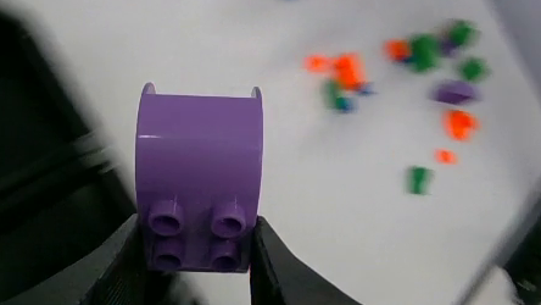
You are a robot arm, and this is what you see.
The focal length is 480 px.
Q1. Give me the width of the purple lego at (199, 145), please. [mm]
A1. 33

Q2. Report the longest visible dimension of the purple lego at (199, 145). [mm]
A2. 52

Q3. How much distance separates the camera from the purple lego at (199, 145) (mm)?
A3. 122

